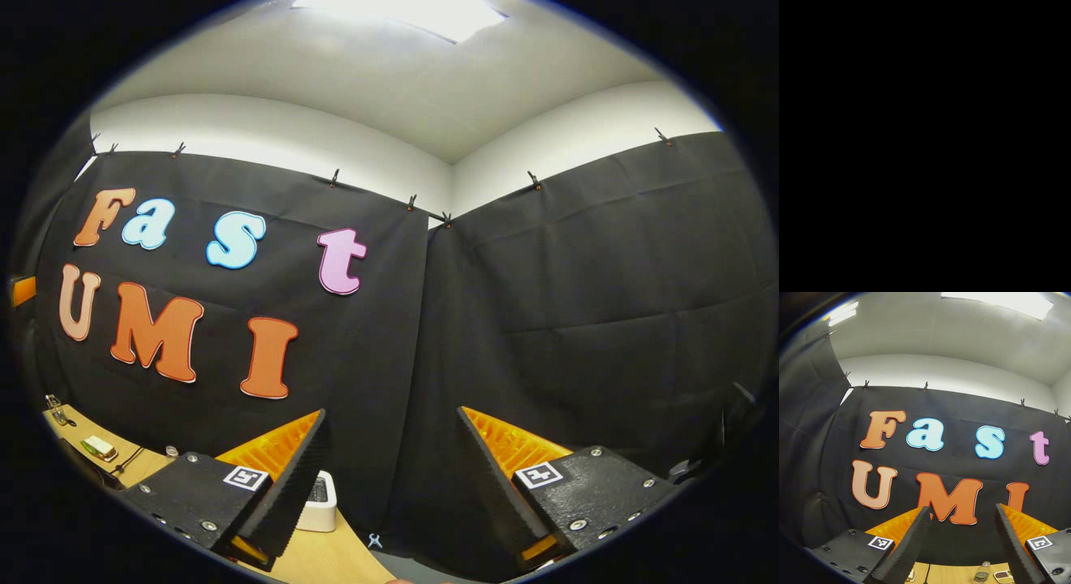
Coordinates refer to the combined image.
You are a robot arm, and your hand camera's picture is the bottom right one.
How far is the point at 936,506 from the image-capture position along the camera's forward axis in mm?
641

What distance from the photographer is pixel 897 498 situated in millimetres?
684

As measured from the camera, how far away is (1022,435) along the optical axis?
0.777 meters

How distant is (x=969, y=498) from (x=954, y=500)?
82mm

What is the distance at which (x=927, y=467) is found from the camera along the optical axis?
0.742m

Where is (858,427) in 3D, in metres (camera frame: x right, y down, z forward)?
(-0.469, -0.081, 0.900)

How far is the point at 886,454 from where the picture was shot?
0.800 m

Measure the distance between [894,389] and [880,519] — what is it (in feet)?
3.253

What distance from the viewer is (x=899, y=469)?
75.2 centimetres

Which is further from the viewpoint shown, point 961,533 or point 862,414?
point 862,414

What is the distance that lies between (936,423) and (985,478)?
0.462 meters

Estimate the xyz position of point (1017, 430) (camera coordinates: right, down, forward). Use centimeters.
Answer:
(61.4, -6.8, 79.7)

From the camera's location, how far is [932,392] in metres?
0.979

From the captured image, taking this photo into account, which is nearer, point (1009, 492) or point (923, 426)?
point (1009, 492)

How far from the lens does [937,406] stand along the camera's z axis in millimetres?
921

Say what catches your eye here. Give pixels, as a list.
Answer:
- small clear bottle (981, 574)
- wooden table (948, 581)
- black cable (926, 575)
- compartment tray (1004, 575)

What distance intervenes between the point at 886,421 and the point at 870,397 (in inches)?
12.43
